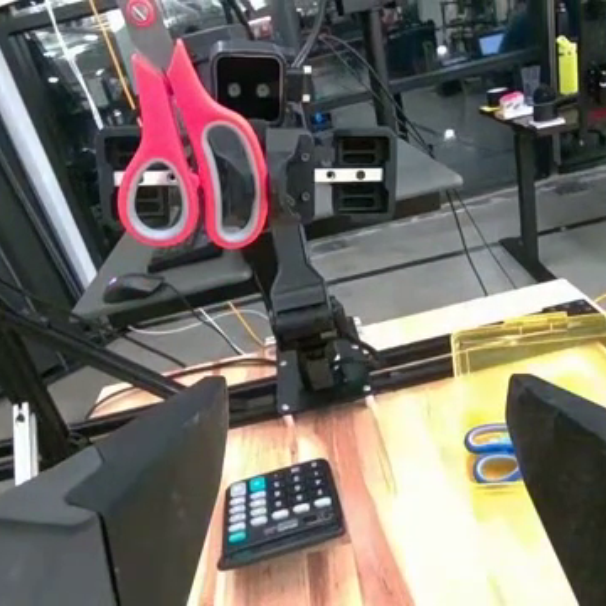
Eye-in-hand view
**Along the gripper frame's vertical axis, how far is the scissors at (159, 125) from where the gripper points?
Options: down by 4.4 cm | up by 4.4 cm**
up by 4.4 cm

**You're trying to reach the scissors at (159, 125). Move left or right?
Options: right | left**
left

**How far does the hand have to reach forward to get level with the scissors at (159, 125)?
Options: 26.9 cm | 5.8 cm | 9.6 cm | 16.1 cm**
16.1 cm

